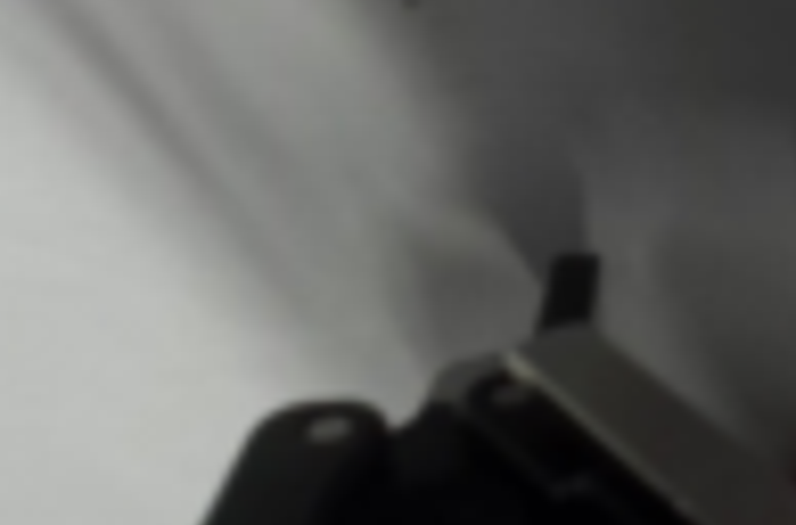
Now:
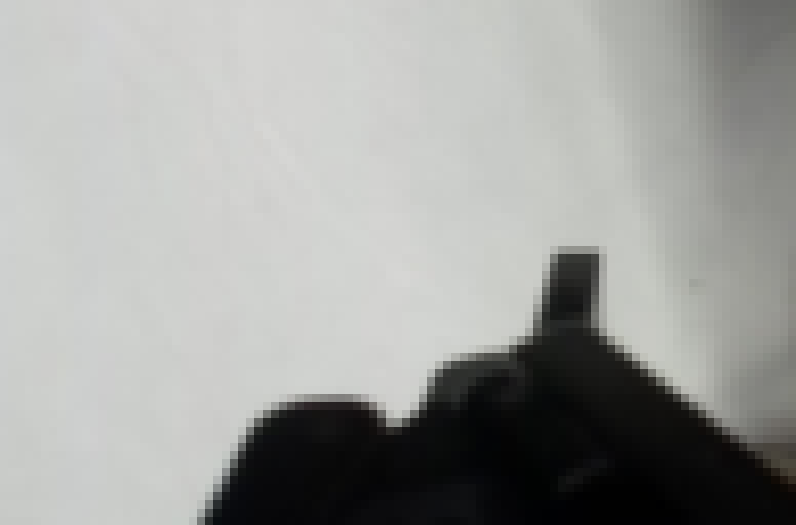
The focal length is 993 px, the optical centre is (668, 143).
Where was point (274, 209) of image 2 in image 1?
out of view
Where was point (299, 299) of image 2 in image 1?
out of view
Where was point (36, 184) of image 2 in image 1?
out of view
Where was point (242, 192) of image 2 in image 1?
out of view
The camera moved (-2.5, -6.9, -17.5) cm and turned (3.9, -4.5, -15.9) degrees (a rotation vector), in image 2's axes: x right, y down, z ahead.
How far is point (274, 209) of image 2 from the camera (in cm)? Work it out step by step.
Same point in image 1: out of view, so can't triangulate
Estimated depth ≈ 34.0 cm
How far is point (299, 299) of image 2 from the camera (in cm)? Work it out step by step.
Same point in image 1: out of view, so can't triangulate
Estimated depth ≈ 35.0 cm
